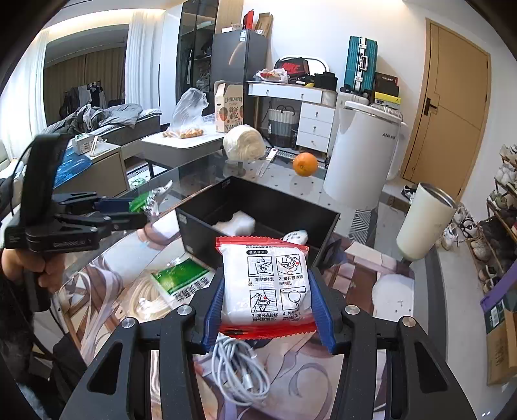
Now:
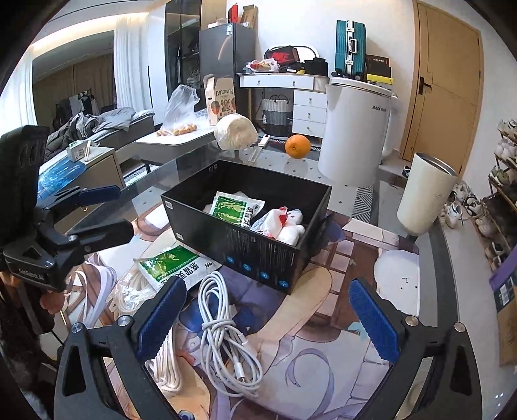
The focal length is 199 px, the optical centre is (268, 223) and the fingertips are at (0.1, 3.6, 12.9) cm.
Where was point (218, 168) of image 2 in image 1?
[230, 184]
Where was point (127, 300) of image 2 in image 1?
[138, 310]
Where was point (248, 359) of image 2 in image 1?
[256, 371]
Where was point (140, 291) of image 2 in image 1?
[151, 302]
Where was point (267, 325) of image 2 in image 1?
[273, 340]
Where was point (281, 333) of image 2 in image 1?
[286, 348]
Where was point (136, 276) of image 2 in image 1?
[146, 286]
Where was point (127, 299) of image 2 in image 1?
[138, 309]
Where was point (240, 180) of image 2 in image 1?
[251, 198]
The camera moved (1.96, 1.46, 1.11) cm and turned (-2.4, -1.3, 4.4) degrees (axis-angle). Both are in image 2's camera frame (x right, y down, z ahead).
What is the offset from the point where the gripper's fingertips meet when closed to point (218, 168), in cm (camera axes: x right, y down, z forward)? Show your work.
Same point in image 1: (230, 184)
Lens distortion: too large to triangulate
Estimated depth ≈ 29.4 cm
Right of the camera ≈ -7.7 cm
Down from the camera ≈ -8.5 cm
Offset = (right, down, depth) - fingertips = (-7.7, -8.5, 29.4) - (0.1, 3.6, 12.9) = (-7.8, -12.1, 16.5) cm
Would the fingertips close on that exact spot? no
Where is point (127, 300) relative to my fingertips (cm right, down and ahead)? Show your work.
Same point in image 1: (138, 310)
Lens distortion: too large to triangulate
Estimated depth ≈ 14.8 cm
Right of the camera ≈ -13.8 cm
Down from the camera ≈ 7.6 cm
Offset = (right, down, depth) - fingertips = (-13.8, 7.6, 14.8) - (0.1, 3.6, 12.9) = (-13.9, 4.0, 1.9) cm
Would the fingertips close on that exact spot? no
